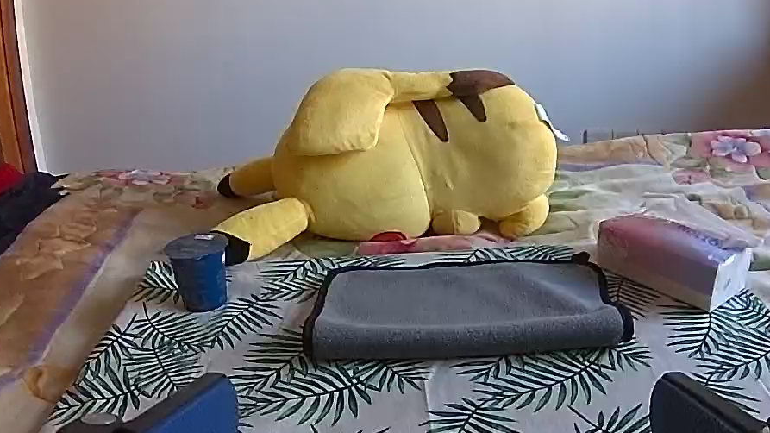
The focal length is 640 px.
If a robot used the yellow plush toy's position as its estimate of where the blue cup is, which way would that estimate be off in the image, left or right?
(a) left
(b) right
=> b
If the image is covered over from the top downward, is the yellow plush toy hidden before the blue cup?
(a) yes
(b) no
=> a
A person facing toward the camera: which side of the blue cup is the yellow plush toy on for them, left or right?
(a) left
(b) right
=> a
